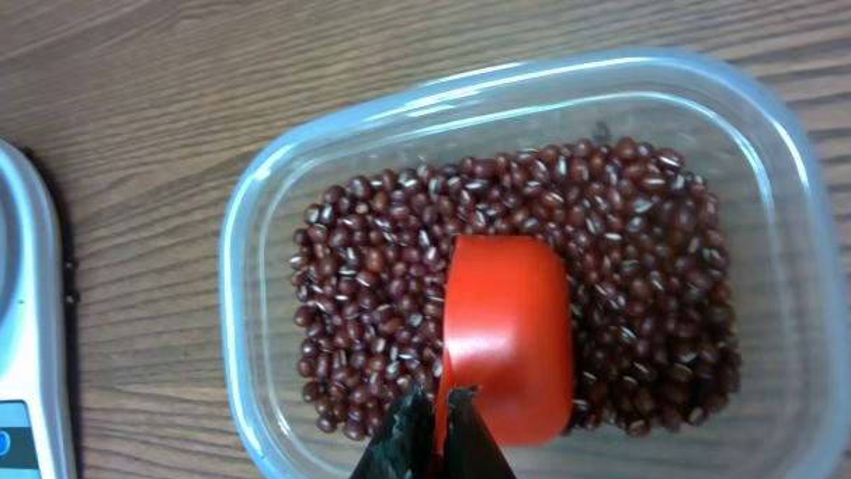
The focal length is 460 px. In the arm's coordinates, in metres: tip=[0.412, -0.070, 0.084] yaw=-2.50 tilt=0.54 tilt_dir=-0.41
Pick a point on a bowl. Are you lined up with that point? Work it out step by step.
Bowl: at (766, 450)
Where the gripper would land: (467, 394)
Offset right in the image ≈ 0.087 m
Offset up in the image ≈ -0.031 m
Image right, in the arm's axes = (cos(yaw), sin(yaw)) = (cos(-2.50), sin(-2.50)) = (-0.801, -0.598)
Image up, in the arm's axes = (-sin(yaw), cos(yaw)) = (0.598, -0.801)
Move = offset right × image right + offset up × image up = 0.087 × (-0.801, -0.598) + (-0.031) × (0.598, -0.801) = (-0.088, -0.027) m
New position = tip + move = (0.412, -0.070) + (-0.088, -0.027) = (0.324, -0.097) m
Distance to move = √((-0.088)² + (-0.027)²) = 0.092 m
Lined up (within 0.02 m)? 0.092 ≥ 0.02, so no
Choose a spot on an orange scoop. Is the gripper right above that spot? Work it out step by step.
Orange scoop: at (507, 316)
Where the gripper would land: (467, 394)
Offset right in the image ≈ 0.009 m
Offset up in the image ≈ 0.018 m
Image right, in the arm's axes = (cos(yaw), sin(yaw)) = (cos(-2.50), sin(-2.50)) = (-0.801, -0.598)
Image up, in the arm's axes = (-sin(yaw), cos(yaw)) = (0.598, -0.801)
Move = offset right × image right + offset up × image up = 0.009 × (-0.801, -0.598) + 0.018 × (0.598, -0.801) = (0.004, -0.020) m
New position = tip + move = (0.412, -0.070) + (0.004, -0.020) = (0.416, -0.090) m
Distance to move = √(0.004² + (-0.020)²) = 0.02040 m
Lined up (within 0.02 m)? 0.02040 ≥ 0.02, so no
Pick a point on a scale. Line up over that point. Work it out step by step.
Scale: at (35, 426)
Where the gripper would land: (467, 394)
Offset right in the image ≈ -0.254 m
Offset up in the image ≈ -0.055 m
Image right, in the arm's axes = (cos(yaw), sin(yaw)) = (cos(-2.50), sin(-2.50)) = (-0.801, -0.598)
Image up, in the arm's axes = (-sin(yaw), cos(yaw)) = (0.598, -0.801)
Move = offset right × image right + offset up × image up = -0.254 × (-0.801, -0.598) + (-0.055) × (0.598, -0.801) = (0.171, 0.196) m
New position = tip + move = (0.412, -0.070) + (0.171, 0.196) = (0.583, 0.126) m
Distance to move = √(0.171² + 0.196²) = 0.260 m
Lined up before the move (within 0.02 m)? 0.260 ≥ 0.02, so no
